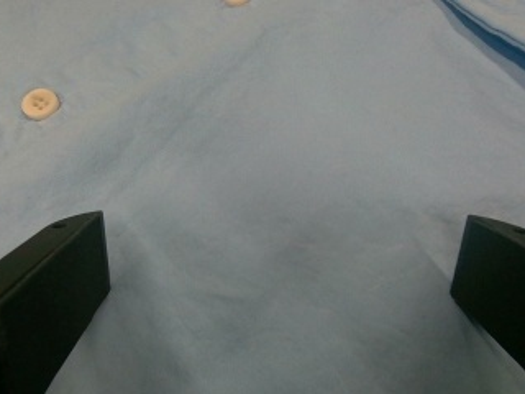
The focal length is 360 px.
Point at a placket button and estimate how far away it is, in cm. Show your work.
Location: (40, 102)
Edge pixels: (22, 105), (59, 105)
Size in pixels = 59 - 22 = 37 px
Real size ≈ 1.3 cm
Depth = focal length × real size / size in pixels = 360 × 1.3 / 37 = 12.6 cm
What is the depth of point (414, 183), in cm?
10.6
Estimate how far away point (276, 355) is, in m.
0.085
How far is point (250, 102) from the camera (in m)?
0.121
